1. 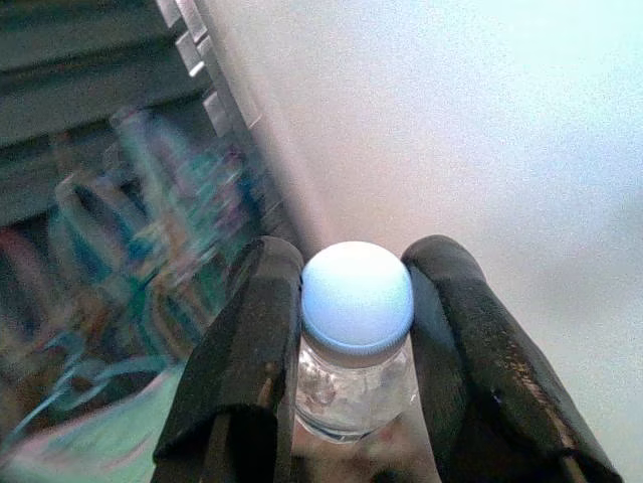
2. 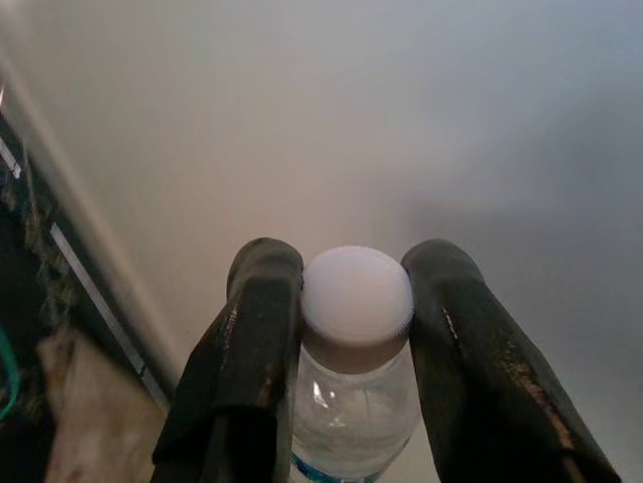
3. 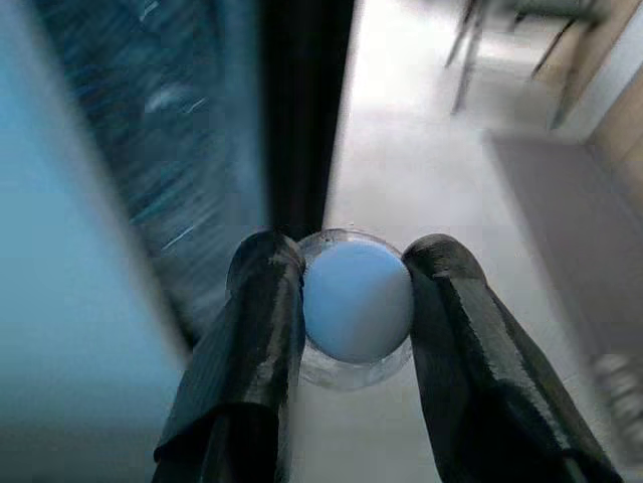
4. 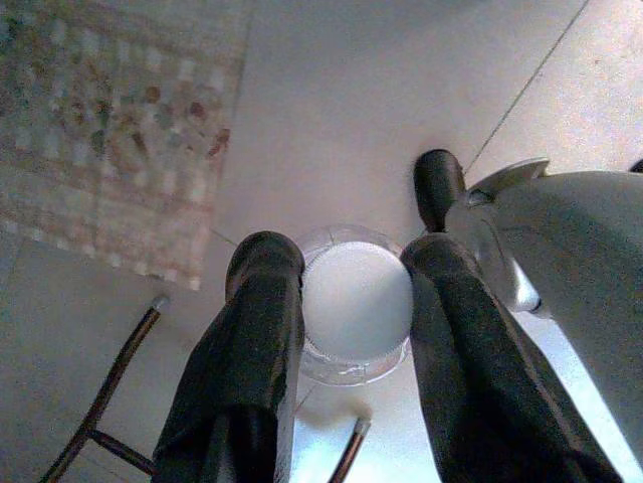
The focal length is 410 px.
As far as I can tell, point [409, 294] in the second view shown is 8.6 centimetres from the camera.
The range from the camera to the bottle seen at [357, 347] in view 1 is 8.3 centimetres.
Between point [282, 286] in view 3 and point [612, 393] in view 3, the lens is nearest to point [282, 286] in view 3.
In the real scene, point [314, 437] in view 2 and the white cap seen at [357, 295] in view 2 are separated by 5.6 centimetres, point to point.
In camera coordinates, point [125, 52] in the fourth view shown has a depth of 58.4 centimetres.
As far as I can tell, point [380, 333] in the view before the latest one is 8.7 centimetres from the camera.
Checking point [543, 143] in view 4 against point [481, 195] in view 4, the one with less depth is point [481, 195] in view 4.
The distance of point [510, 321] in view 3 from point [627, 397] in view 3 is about 109.0 centimetres.
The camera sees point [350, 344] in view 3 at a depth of 8.7 centimetres.
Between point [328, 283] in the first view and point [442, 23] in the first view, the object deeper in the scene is point [442, 23] in the first view.
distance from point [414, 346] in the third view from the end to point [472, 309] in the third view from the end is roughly 2.1 centimetres
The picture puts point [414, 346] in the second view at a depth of 8.4 centimetres.
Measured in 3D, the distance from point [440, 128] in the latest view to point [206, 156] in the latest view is 34.4 centimetres.
